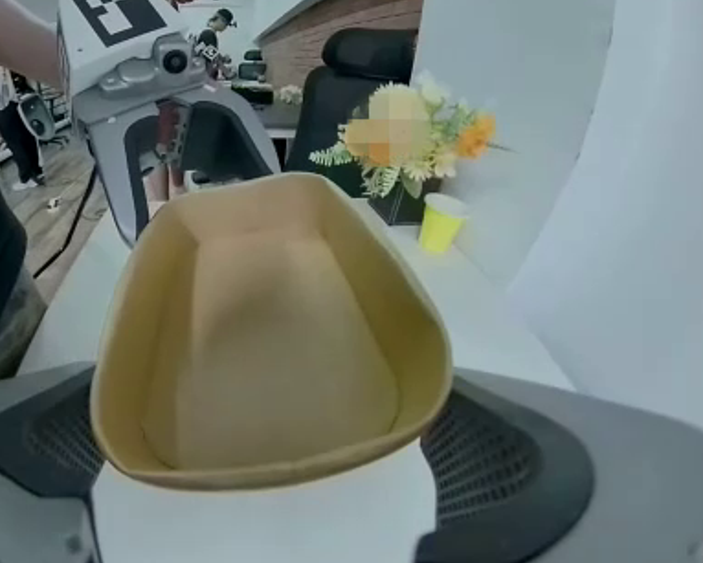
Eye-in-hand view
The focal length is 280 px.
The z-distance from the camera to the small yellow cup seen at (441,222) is forty-three centimetres.
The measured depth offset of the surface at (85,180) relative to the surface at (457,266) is one hundred nineteen centimetres.
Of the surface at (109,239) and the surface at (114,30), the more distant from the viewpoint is the surface at (109,239).
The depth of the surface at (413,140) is thirty-one centimetres.
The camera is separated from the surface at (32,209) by one hundred twenty centimetres.
